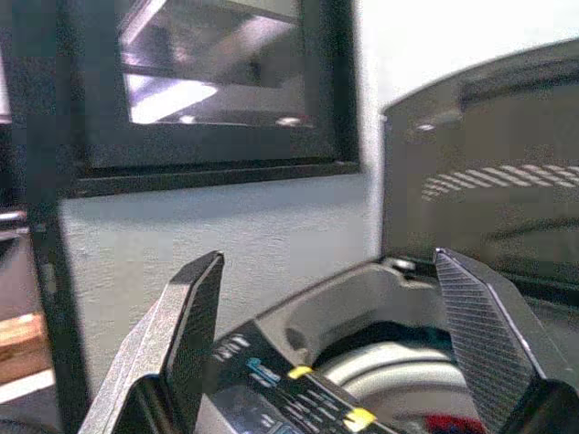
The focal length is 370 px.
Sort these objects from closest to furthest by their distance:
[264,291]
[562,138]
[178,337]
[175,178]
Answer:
[178,337], [562,138], [175,178], [264,291]

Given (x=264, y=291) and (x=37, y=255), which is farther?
(x=264, y=291)

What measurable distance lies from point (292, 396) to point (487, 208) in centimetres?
34.0

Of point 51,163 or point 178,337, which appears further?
point 51,163

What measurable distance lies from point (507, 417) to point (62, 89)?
1.708 ft

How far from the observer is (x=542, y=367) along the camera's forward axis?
0.218 feet

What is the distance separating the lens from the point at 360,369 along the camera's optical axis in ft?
1.670

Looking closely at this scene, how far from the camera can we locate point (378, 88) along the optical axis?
2.363 feet

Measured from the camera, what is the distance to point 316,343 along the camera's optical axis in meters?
0.504

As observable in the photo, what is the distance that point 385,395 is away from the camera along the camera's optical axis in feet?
1.653

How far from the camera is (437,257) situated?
0.367ft

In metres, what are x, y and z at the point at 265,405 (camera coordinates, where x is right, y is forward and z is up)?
(-0.019, 0.305, -0.155)

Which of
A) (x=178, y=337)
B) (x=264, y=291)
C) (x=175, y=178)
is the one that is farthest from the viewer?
(x=264, y=291)

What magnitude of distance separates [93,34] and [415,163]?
468 mm

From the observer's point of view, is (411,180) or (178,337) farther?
(411,180)

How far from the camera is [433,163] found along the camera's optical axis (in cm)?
51.9

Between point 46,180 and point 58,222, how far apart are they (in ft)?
0.167

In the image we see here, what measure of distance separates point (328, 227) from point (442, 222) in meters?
0.258

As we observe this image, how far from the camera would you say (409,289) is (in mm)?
513

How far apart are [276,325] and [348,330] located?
0.449 feet

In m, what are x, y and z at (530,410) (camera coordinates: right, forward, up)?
(0.045, 0.069, -0.036)

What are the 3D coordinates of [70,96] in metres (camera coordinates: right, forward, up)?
(-0.267, 0.449, 0.147)

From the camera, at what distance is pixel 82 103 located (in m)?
0.462
